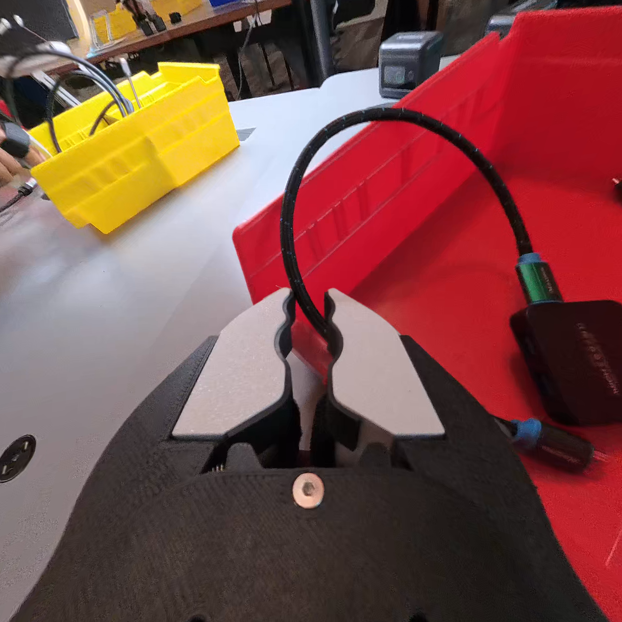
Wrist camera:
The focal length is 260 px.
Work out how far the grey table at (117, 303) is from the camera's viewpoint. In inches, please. 11.3 in or so.
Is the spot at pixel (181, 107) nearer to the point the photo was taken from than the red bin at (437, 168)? No
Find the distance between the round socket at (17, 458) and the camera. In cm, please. Depth: 21.1 cm.
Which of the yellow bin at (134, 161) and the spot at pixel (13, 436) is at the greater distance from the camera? The yellow bin at (134, 161) is more distant.
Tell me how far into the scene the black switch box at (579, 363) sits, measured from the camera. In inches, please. Depth: 5.4 in.
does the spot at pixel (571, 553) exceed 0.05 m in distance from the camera Yes
